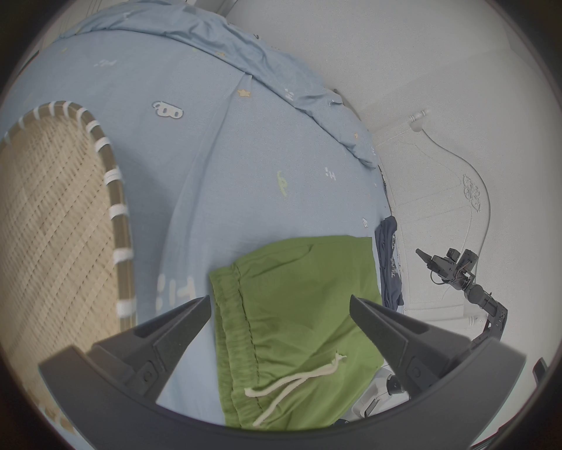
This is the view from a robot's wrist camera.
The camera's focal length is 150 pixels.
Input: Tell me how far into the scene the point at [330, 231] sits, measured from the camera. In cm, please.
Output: It's roughly 33.1 cm from the lens.
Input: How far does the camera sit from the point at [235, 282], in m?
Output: The point at [235, 282] sits about 0.154 m away.
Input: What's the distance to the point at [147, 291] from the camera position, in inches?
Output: The camera is 4.2 in from the point at [147, 291].
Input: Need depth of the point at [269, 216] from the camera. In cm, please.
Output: It's about 23.1 cm away.
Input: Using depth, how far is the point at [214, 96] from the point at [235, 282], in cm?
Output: It comes to 31.8 cm.
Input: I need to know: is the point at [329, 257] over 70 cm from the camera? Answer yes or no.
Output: No
